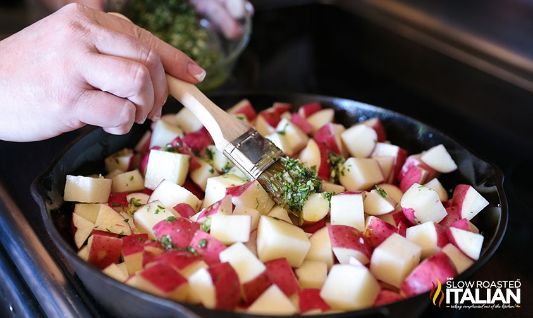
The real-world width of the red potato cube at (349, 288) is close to 0.034 m.
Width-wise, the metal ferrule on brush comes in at 0.031 m.
